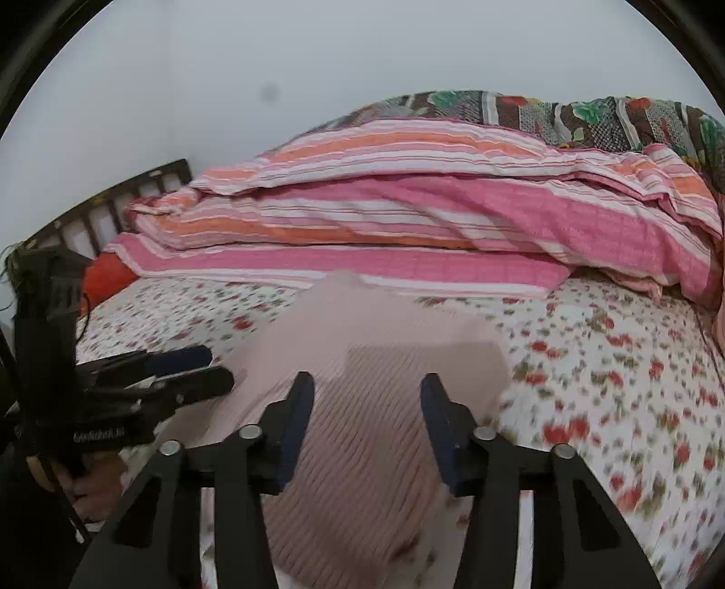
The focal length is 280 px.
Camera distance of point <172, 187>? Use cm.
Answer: I'd say 97.3 cm.
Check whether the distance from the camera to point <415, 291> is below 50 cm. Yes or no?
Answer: Yes.
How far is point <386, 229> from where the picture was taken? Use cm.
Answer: I'd estimate 40.0 cm.
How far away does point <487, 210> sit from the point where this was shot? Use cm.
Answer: The depth is 31.4 cm.
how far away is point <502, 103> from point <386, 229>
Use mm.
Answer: Roughly 335 mm in a straight line.
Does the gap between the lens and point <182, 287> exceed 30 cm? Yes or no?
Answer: Yes.
